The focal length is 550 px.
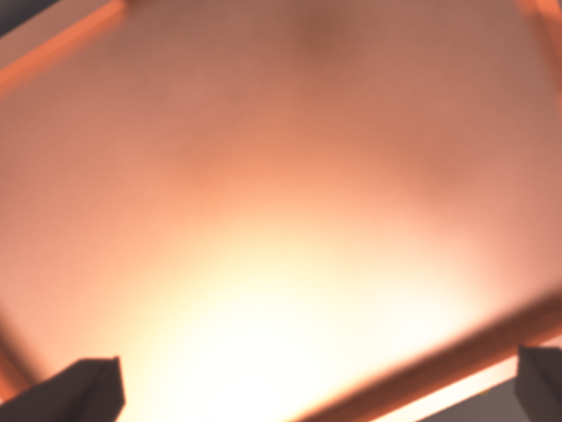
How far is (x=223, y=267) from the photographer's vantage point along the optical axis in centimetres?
16.0

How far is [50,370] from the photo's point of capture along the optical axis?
0.173m

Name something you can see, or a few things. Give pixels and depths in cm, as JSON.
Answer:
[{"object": "tray", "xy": [281, 190], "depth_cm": 15.2}]

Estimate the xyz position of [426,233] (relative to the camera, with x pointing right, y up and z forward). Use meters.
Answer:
(0.041, -0.006, 0.153)

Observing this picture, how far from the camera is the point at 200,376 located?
0.561 feet

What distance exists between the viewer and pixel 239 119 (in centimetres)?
14.7

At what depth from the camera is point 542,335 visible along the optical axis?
0.496 ft

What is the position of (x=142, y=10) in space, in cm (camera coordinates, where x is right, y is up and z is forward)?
(-3.4, 4.9, 14.1)

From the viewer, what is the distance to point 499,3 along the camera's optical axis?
0.441 feet

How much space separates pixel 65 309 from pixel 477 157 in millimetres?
125

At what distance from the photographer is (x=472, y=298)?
0.518ft

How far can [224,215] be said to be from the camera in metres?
0.155

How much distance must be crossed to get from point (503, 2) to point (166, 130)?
9.1 centimetres
